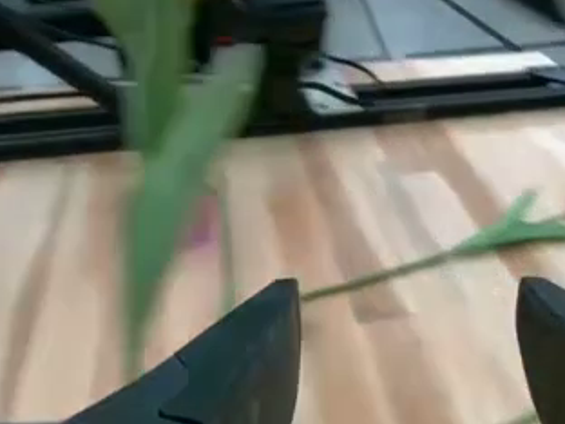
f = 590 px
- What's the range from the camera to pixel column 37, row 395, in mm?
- 386mm
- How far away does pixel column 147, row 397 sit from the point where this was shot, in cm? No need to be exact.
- 7cm
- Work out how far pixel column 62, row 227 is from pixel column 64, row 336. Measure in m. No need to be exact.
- 0.13m
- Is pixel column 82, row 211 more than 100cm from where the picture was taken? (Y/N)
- N
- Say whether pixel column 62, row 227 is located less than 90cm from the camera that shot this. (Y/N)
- Y
